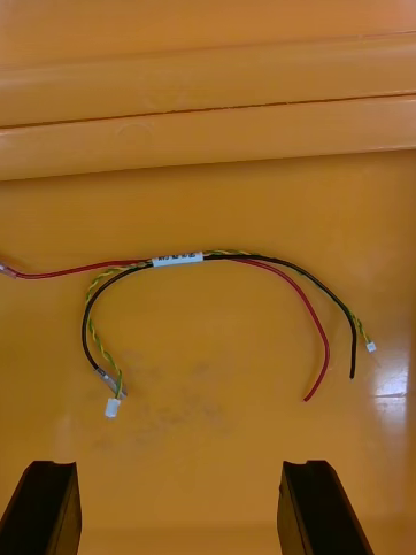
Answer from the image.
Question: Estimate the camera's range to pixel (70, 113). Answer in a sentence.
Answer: In camera coordinates, pixel (70, 113) has a depth of 12.6 cm.

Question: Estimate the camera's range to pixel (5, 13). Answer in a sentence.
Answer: In camera coordinates, pixel (5, 13) has a depth of 16.9 cm.

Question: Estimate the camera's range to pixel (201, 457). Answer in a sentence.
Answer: In camera coordinates, pixel (201, 457) has a depth of 26.2 cm.

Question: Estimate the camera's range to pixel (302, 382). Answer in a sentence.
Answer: In camera coordinates, pixel (302, 382) has a depth of 24.4 cm.

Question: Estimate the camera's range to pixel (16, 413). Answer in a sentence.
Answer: In camera coordinates, pixel (16, 413) has a depth of 24.6 cm.

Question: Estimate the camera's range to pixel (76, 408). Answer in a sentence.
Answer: In camera coordinates, pixel (76, 408) has a depth of 24.5 cm.

